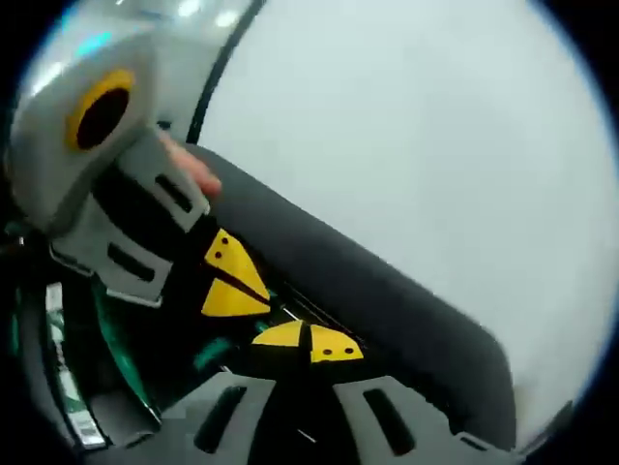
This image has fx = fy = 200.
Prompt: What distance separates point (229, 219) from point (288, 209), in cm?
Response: 17.6

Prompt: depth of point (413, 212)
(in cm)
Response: 32.5

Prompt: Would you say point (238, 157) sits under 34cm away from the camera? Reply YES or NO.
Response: NO

